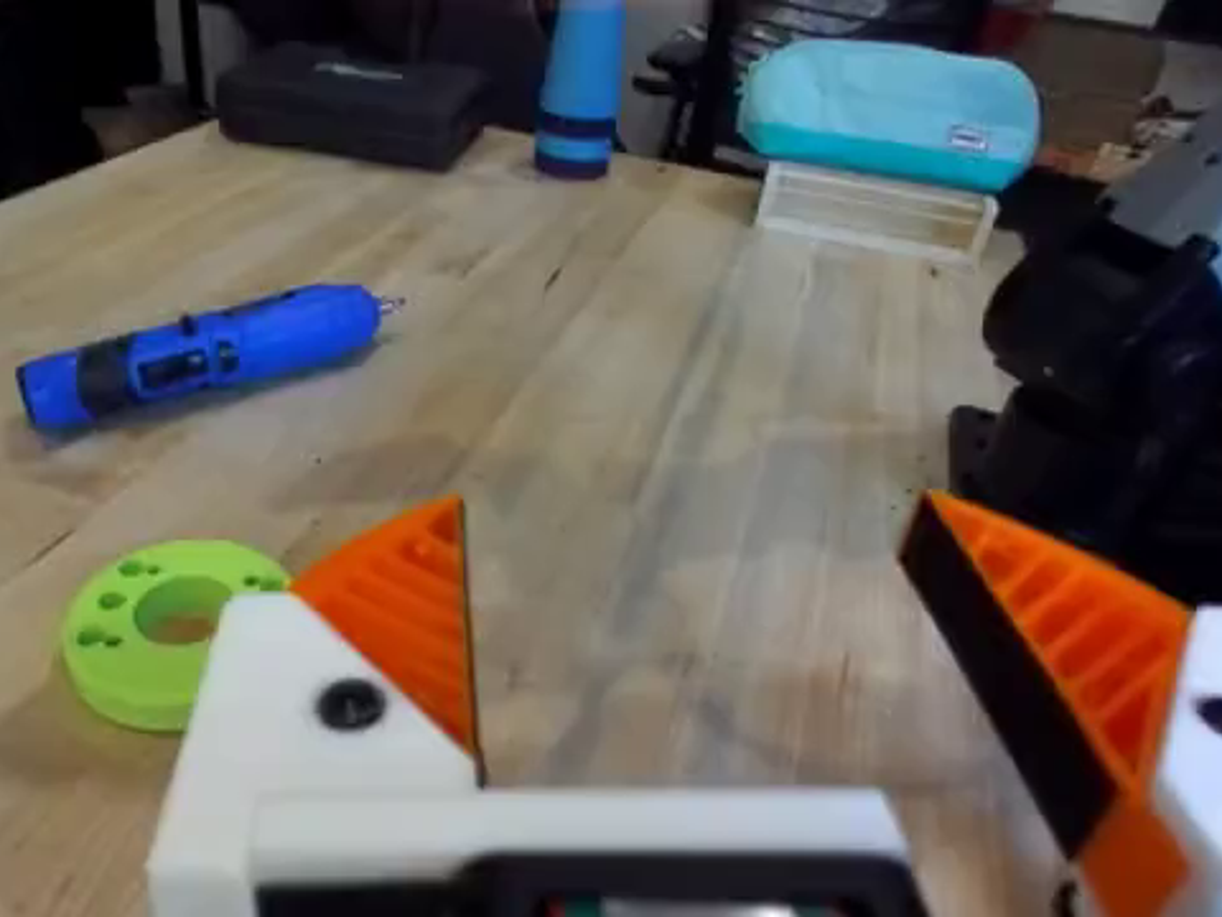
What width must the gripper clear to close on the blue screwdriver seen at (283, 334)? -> It's about 0.039 m across.
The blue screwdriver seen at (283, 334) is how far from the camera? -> Maybe 0.515 m.
